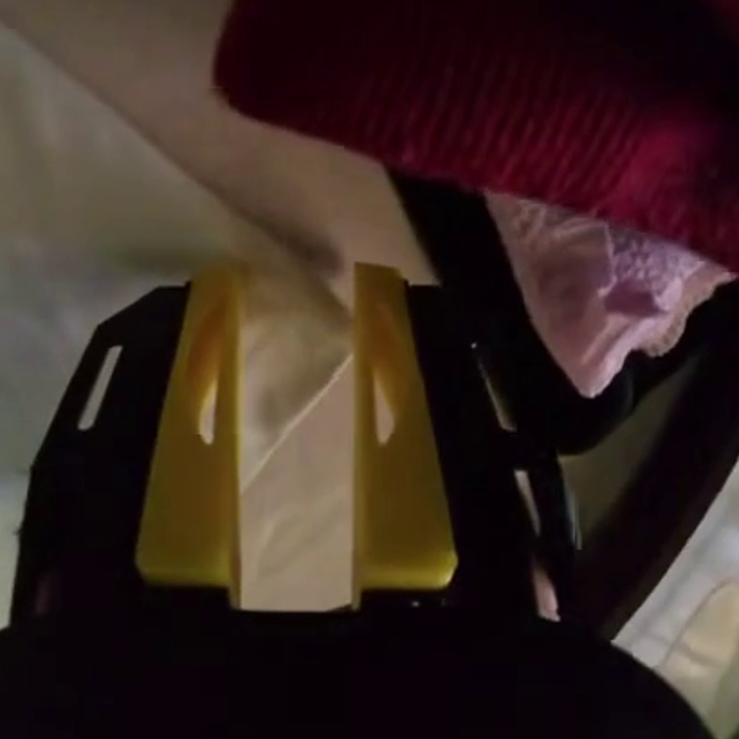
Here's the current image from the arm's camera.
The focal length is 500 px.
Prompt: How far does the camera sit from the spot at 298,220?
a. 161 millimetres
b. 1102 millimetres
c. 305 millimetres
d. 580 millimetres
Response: a

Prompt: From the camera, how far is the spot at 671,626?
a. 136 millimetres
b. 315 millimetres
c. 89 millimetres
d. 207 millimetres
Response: d

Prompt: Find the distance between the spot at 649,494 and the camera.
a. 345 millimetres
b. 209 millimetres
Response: b

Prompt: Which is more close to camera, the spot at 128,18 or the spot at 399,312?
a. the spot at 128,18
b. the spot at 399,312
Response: b

